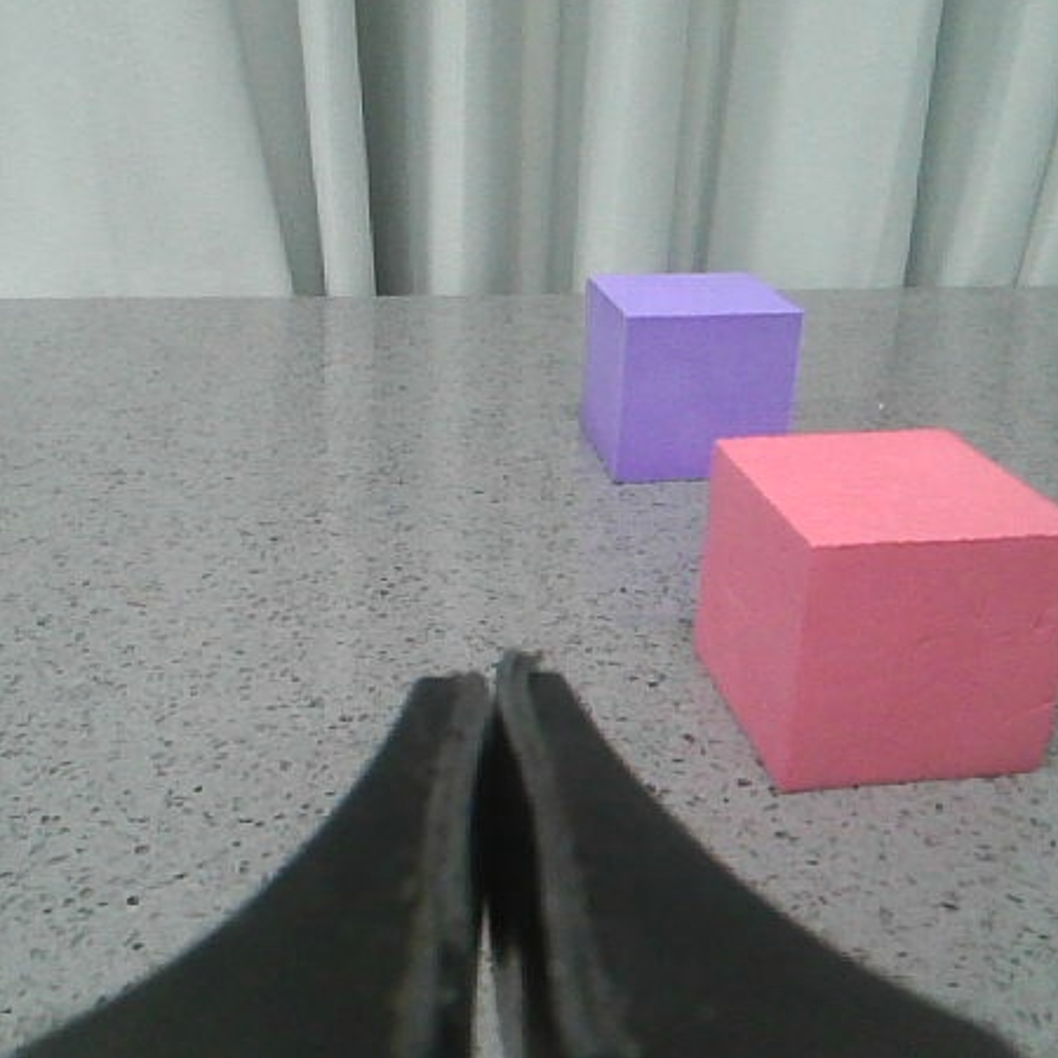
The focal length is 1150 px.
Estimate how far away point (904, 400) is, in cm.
48.7
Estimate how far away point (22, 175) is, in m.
0.599
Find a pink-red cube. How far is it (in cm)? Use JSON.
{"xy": [885, 600], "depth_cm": 23.1}
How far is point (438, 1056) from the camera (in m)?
0.064
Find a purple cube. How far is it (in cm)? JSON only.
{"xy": [692, 367], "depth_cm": 38.5}
